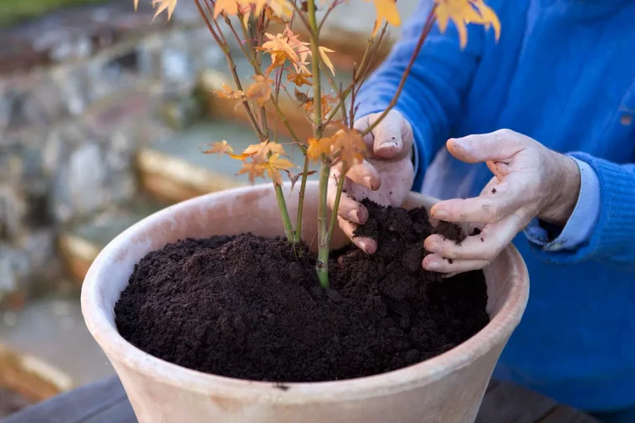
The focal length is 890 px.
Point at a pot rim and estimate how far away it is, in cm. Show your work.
Location: (292, 389)
Edge pixels: (84, 318), (502, 342)
Span in pixels = sqrt((502 - 84)^2 + (342 - 318)^2) = 419 px
Actual span ≈ 34.6 cm
Depth = focal length * actual span / span in pixels = 890 * 34.6 / 419 = 73.5 cm
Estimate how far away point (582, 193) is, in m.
0.924
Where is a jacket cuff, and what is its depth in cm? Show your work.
Location: (576, 219)
Edge pixels: (547, 251), (598, 180)
Span in pixels = sqrt((598 - 547)^2 + (251 - 180)^2) = 87 px
Actual span ≈ 9.1 cm
Depth = focal length * actual span / span in pixels = 890 * 9.1 / 87 = 93.1 cm
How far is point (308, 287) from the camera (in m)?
0.879
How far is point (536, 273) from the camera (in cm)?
116.2
